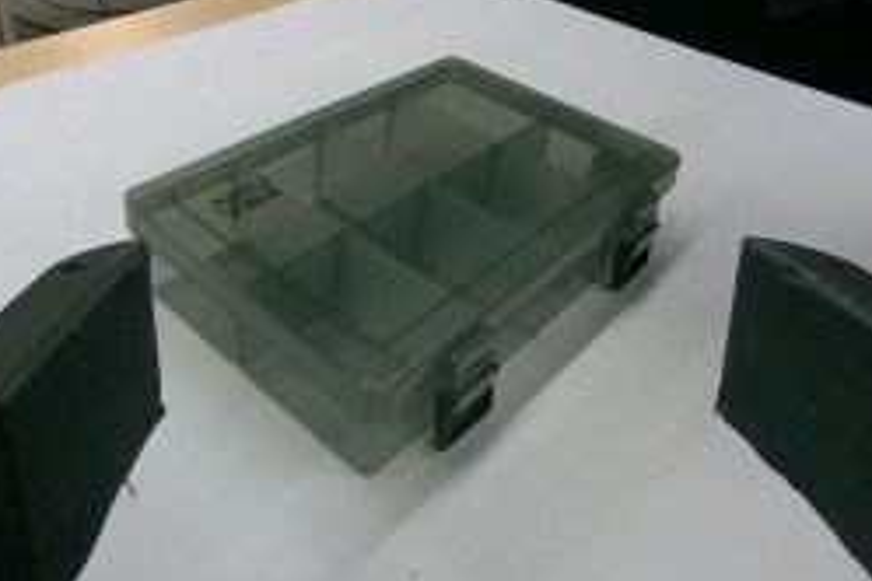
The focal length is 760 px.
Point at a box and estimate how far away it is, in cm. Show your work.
Location: (411, 243)
Opposite edges: (222, 346), (670, 154)
Size in the image = √((670 − 222)² + (346 − 154)²) = 487 px
Physical size ≈ 20.3 cm
Depth = focal length × physical size ÷ size in the image = 760 × 20.3 ÷ 487 = 31.7 cm
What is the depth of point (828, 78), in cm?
87.6
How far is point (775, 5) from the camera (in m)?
0.27
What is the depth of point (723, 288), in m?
0.34
